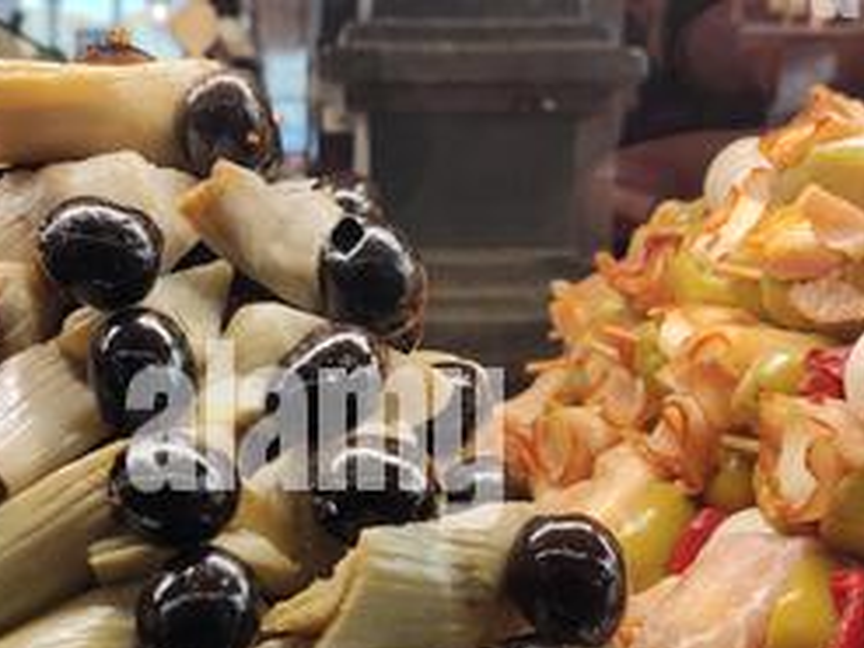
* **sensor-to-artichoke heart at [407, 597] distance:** 362 millimeters
